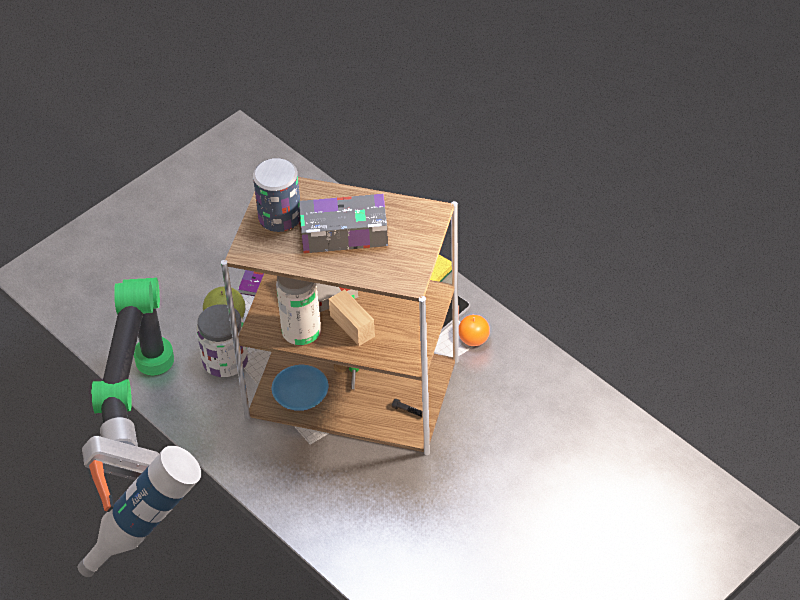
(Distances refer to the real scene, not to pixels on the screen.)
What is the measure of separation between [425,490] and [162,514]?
0.53m

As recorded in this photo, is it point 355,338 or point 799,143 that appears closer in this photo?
point 355,338

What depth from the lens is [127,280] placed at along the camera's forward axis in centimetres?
338.2

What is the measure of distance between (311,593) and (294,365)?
68.2 cm

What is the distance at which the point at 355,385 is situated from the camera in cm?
347.9

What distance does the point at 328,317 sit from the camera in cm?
331.3

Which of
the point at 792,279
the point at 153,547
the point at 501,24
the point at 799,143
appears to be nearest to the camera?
the point at 153,547

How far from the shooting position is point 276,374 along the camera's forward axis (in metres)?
3.50

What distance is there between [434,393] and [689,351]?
1.07 meters

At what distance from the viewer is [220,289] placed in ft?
11.67

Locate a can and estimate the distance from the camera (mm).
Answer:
(277, 195), 3089 mm

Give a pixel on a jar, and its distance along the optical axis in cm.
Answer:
(219, 341), 343.0 cm

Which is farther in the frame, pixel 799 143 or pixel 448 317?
pixel 799 143

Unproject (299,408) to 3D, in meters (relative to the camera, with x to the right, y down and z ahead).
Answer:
(-0.184, 0.198, 3.416)

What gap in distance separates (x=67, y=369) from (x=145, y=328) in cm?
97.9

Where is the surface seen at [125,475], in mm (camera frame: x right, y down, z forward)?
(-465, 297, 3165)

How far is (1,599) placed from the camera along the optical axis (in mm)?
3960

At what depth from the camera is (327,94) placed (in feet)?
16.18

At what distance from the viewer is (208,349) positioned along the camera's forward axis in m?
3.45
